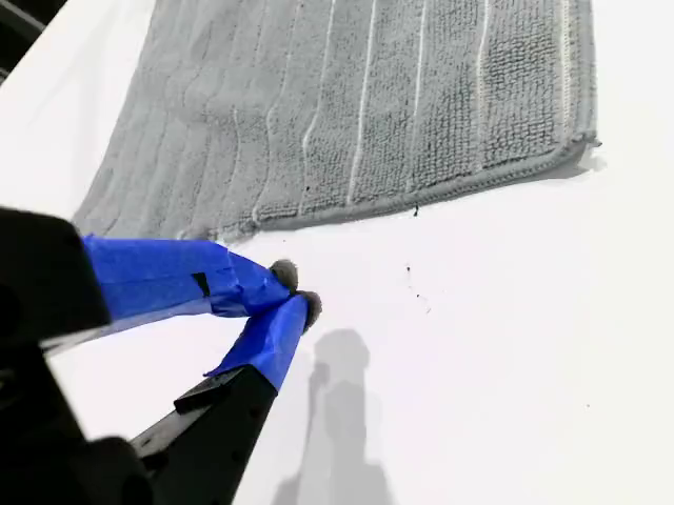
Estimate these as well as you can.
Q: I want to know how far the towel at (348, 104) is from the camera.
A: 20.4 cm
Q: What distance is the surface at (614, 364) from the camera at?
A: 11.5 cm
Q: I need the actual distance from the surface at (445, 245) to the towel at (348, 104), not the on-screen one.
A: 8.5 cm
